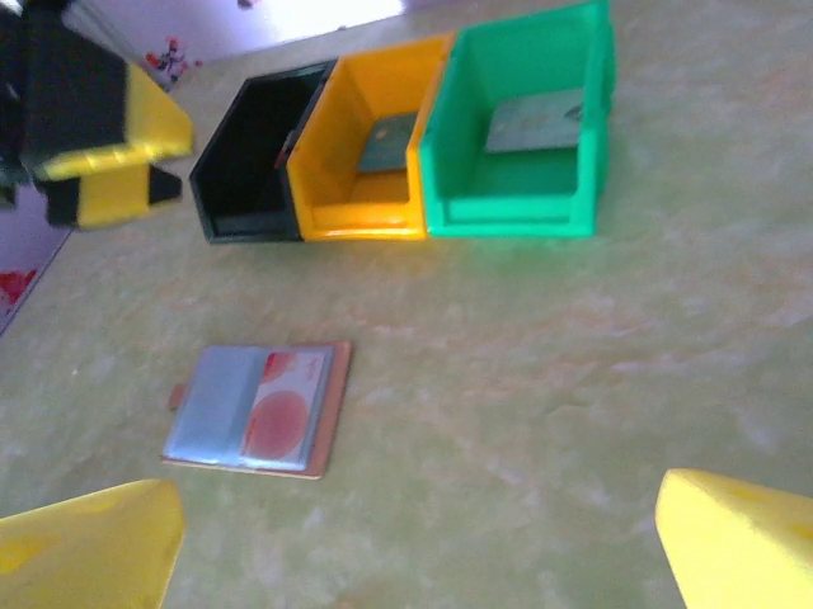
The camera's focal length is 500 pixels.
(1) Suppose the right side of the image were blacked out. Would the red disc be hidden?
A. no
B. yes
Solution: A
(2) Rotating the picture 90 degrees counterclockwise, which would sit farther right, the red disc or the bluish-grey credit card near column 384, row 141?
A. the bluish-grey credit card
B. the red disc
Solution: B
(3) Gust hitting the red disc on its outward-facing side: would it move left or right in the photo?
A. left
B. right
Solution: B
